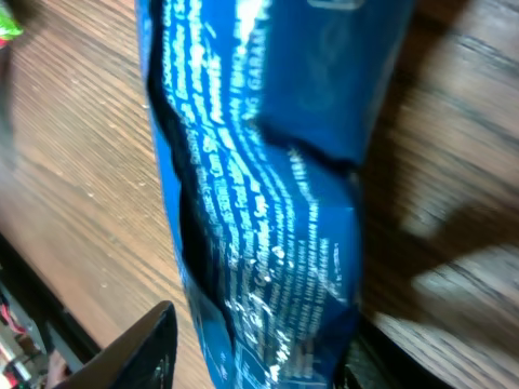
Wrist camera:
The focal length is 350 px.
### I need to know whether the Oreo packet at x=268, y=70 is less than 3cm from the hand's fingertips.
No.

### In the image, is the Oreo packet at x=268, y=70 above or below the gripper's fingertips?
Above.

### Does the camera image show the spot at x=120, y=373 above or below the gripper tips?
Below.

